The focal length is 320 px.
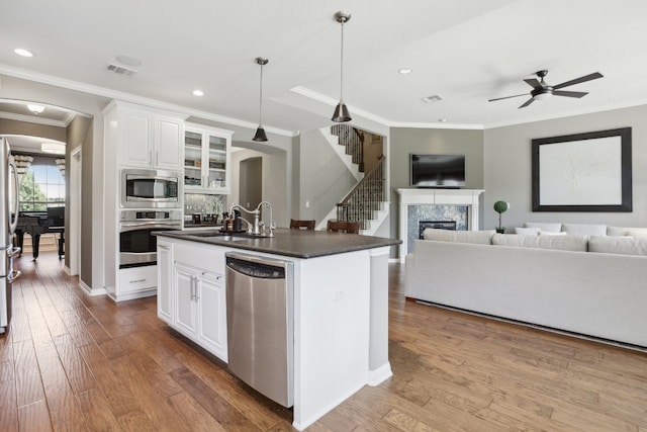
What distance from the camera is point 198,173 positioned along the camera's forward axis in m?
4.98

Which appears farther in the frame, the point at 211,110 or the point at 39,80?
the point at 211,110

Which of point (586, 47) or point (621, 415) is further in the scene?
point (586, 47)

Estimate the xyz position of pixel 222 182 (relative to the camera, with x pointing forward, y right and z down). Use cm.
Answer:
(529, -166, -55)

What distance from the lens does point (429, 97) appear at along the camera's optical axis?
5.34m

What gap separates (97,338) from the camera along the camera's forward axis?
2.88m

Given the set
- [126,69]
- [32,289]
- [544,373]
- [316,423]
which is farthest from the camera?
[32,289]

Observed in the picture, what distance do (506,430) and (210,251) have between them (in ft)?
6.90

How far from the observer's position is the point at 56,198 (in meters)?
9.01

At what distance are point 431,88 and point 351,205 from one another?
291 centimetres

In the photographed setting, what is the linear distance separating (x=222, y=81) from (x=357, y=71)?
69.3 inches

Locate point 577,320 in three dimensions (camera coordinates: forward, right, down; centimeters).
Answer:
(290, 231, 94)

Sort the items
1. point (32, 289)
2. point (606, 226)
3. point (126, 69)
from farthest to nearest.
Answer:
point (606, 226)
point (32, 289)
point (126, 69)

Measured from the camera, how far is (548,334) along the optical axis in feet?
9.91

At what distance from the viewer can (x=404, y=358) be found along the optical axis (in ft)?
8.25

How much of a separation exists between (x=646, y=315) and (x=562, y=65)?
124 inches

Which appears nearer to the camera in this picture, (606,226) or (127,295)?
(127,295)

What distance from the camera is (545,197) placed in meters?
6.37

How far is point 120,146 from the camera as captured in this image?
13.0ft

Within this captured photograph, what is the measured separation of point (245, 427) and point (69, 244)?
5592mm

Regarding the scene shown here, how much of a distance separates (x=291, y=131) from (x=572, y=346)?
5.35m

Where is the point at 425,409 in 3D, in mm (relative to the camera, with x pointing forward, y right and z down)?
(1877, 596, 1132)

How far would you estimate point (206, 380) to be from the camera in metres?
2.18
